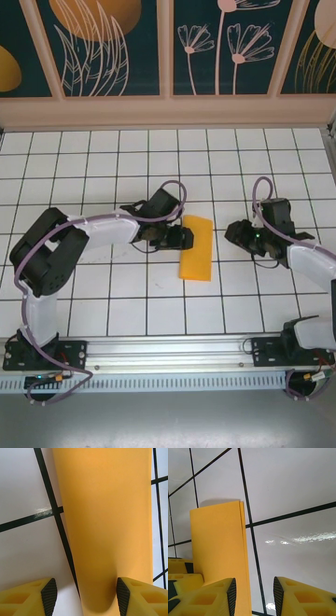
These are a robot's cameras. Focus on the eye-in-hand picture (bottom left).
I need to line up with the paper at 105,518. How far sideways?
right 0.013 m
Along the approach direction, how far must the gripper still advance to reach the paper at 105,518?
0.021 m
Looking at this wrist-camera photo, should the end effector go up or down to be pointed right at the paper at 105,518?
up
